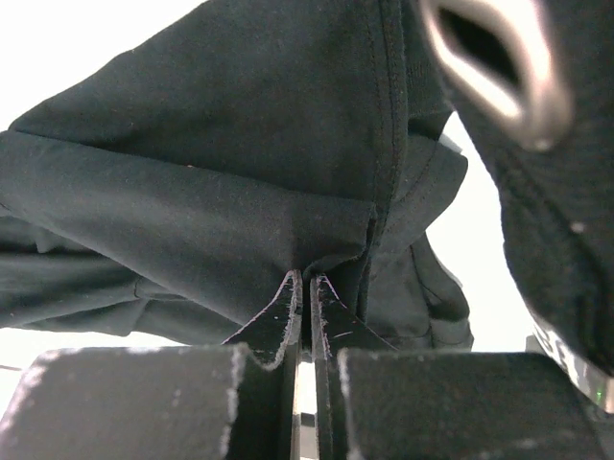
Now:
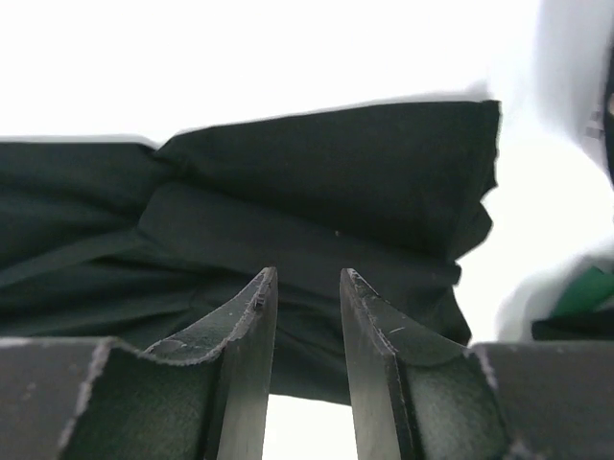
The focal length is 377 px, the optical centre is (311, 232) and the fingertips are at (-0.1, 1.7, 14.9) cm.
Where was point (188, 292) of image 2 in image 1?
[130, 285]
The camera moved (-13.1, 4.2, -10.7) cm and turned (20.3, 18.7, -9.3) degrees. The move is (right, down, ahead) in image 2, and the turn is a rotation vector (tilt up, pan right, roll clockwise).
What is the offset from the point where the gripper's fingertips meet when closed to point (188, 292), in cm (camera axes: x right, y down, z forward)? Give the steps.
Same point in image 1: (130, 285)
Lens distortion: small
Without the rotation = (130, 285) rotated by (-20.3, -18.7, 9.3) degrees = (-123, 416)
Disparity in x = -123 - 188 = -311 px
Pixels from centre = -123 - 311 = -434 px
Depth = (focal length * move right - pixels from centre * move ahead) / disparity = (377 * (-13.1) - (-434) * (-10.7)) / (-311) = (-4938.7 - 4643.8) / (-311) = -9582.5 / (-311) = 30.8 cm
Right of the camera = (x - centre x) * depth / focal length = (188 - 311) * 30.8 / 377 = -10.0 cm
Down from the camera = (y - centre y) * depth / focal length = (292 - 232) * 30.8 / 377 = 4.9 cm
Offset = (right, down, depth) - fingertips = (-10.0, 4.9, 30.8) - (-0.1, 1.7, 14.9) = (-9.9, 3.2, 15.9) cm
Between the fingers? no
